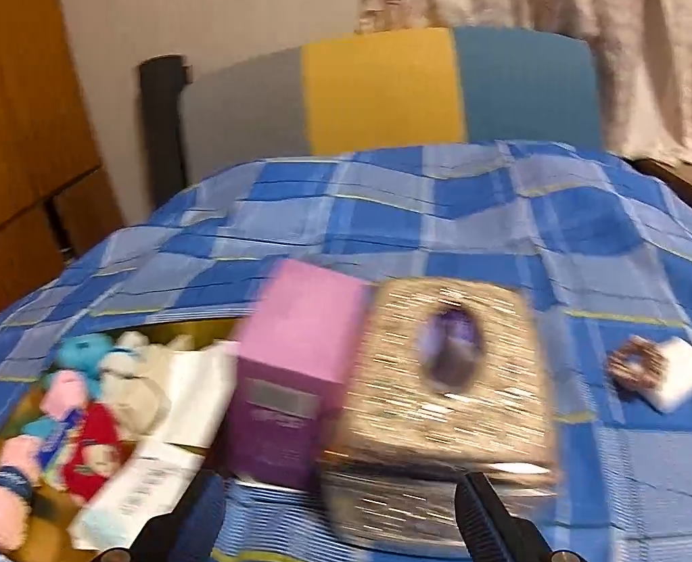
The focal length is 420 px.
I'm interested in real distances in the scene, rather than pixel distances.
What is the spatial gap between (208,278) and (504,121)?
0.782 m

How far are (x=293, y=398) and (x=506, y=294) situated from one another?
163 mm

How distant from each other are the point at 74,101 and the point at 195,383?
1457 mm

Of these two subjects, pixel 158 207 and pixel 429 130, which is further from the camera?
pixel 158 207

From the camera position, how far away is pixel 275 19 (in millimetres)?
1106

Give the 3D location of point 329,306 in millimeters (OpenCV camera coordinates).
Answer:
(-10, 15, 248)

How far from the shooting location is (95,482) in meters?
0.250

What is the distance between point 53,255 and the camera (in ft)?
3.653

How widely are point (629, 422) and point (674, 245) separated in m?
0.363

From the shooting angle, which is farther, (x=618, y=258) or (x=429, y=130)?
(x=429, y=130)

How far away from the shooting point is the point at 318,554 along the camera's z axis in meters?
0.214

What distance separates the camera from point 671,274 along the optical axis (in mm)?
429

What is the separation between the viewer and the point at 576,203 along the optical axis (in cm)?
58.4

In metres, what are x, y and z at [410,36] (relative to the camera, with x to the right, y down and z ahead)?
(0.162, -0.638, 0.930)

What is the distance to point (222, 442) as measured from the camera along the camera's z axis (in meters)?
0.264

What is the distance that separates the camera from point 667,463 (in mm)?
229

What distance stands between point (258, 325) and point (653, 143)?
127.1cm

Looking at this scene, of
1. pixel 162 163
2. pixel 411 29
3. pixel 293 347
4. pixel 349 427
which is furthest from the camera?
pixel 162 163

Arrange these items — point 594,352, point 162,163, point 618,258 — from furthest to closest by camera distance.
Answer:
point 162,163 → point 618,258 → point 594,352

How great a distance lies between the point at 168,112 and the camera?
3.738ft

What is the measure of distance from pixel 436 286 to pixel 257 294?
0.956 feet

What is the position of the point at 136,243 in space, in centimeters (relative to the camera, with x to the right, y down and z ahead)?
(-44.2, -9.6, 80.9)

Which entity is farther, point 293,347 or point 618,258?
point 618,258
